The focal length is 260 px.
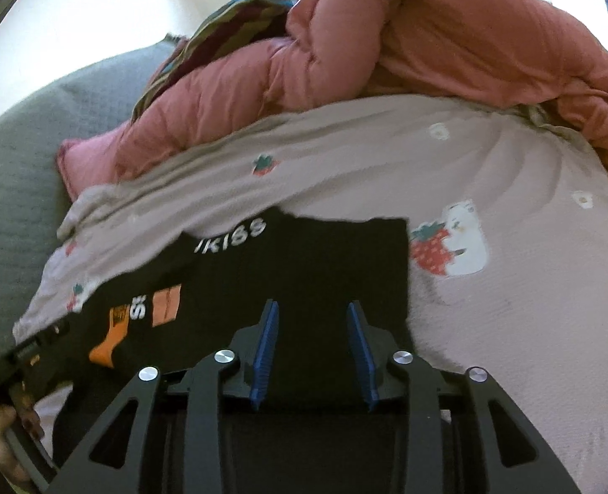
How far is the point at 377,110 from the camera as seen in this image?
393mm

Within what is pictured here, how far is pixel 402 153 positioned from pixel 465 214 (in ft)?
0.45

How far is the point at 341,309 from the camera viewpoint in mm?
195

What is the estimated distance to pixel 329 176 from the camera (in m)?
0.32

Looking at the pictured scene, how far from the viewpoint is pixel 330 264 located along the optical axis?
0.746 ft

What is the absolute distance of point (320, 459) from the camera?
11.6cm

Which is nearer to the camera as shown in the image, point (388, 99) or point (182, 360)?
point (182, 360)

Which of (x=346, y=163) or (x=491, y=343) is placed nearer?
(x=491, y=343)

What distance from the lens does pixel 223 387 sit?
6.7 cm

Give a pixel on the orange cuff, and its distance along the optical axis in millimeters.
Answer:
[105,350], 214 millimeters

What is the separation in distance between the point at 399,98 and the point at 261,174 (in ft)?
0.94

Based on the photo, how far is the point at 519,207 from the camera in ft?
0.67

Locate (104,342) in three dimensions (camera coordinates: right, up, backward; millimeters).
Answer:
(-246, -117, -228)

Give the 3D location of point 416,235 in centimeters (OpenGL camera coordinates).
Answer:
(10.8, 1.1, -23.2)

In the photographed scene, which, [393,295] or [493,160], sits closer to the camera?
[393,295]

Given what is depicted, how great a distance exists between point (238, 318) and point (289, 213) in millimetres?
133

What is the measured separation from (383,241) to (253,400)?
190 millimetres

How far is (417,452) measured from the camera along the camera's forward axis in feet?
0.13
